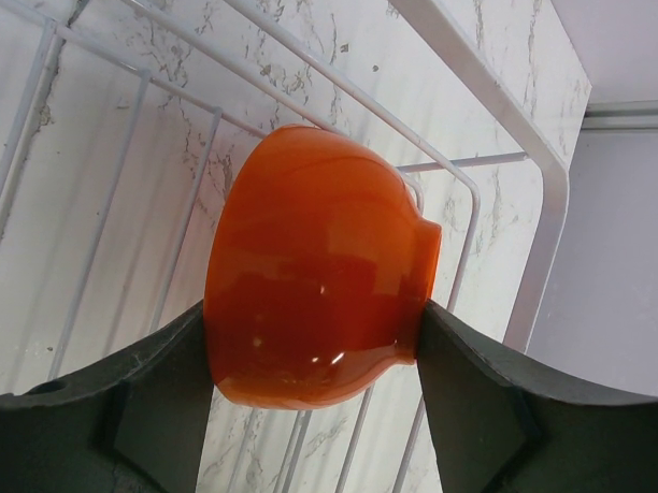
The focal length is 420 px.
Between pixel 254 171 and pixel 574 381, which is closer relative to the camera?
pixel 574 381

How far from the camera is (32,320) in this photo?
5.96 inches

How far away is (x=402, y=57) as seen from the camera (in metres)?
0.265

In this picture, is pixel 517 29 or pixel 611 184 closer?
pixel 517 29

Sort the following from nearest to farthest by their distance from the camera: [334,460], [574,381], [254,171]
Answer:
[574,381] → [254,171] → [334,460]

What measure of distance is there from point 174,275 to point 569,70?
46.9cm

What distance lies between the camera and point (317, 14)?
21.4 cm

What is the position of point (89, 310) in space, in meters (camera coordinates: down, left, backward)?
(0.026, 0.095, -0.164)

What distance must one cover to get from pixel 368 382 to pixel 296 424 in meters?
0.146

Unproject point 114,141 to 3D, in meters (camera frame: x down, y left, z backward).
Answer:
(-0.041, 0.083, -0.159)

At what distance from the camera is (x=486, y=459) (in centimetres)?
8.1

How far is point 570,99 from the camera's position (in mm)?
471

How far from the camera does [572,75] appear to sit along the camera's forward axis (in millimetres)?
463

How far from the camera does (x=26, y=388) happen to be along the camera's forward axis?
0.154 meters

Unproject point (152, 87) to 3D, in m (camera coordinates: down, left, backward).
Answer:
(-0.063, 0.071, -0.165)

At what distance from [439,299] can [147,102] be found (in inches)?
10.60

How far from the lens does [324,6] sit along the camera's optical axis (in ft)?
0.708

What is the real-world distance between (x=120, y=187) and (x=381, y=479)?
30.9 cm

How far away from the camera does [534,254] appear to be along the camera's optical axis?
0.609ft

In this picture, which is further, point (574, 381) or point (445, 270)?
point (445, 270)

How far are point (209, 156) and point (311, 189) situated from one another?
0.271ft

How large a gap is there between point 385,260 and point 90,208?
0.114 metres

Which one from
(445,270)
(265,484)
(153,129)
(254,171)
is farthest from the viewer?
(445,270)
